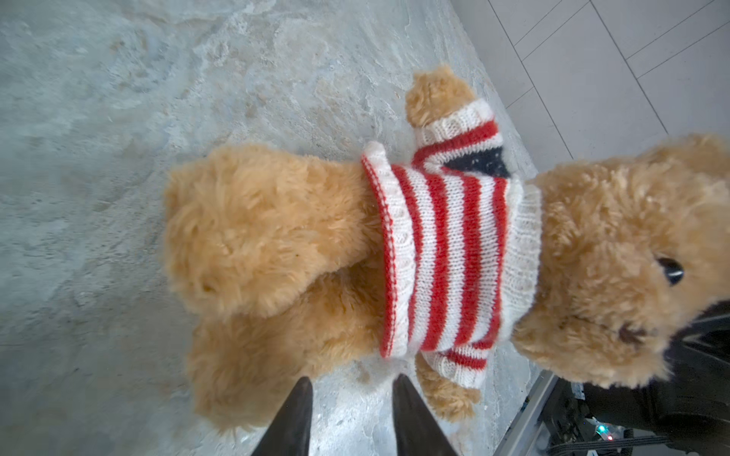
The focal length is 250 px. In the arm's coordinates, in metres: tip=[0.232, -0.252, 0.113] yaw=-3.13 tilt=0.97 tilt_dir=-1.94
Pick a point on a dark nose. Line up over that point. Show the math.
Dark nose: at (632, 335)
Where the gripper would land: (275, 377)
Error right in the picture ≈ 0.110 m
Error up in the picture ≈ 0.018 m
Picture right, in the arm's axes = (cos(yaw), sin(yaw)) = (cos(-3.13), sin(-3.13)) = (-1.000, -0.012)
Picture up, in the arm's axes = (-sin(yaw), cos(yaw)) = (0.012, -1.000)
Move = error right × picture right + error up × picture up = 0.110 × (-1.000, -0.012) + 0.018 × (0.012, -1.000) = (-0.110, -0.019) m
Goal = tip + move = (0.232, -0.252) + (-0.110, -0.019) = (0.122, -0.271) m
Length of the move = √((-0.110)² + (-0.019)²) = 0.112 m
Lined up already (within 0.02 m)? 0.112 ≥ 0.02, so no
